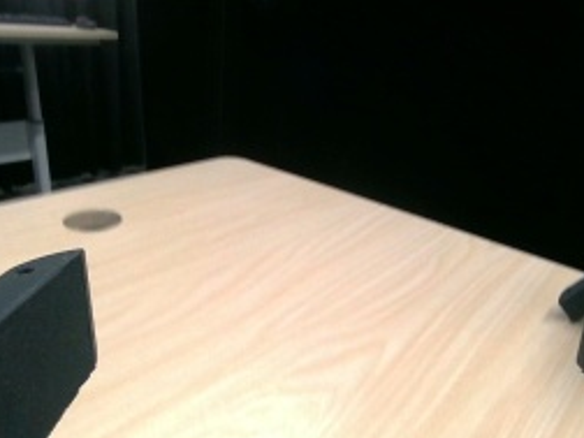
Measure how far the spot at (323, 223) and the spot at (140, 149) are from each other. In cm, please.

238.4 centimetres

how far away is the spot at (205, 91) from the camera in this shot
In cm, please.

165.3 centimetres

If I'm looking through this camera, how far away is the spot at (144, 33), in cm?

145.0 centimetres

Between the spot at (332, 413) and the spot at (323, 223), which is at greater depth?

The spot at (323, 223)

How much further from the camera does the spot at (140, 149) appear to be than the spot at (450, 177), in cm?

176.5 centimetres

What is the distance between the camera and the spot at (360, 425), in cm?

24.5 centimetres

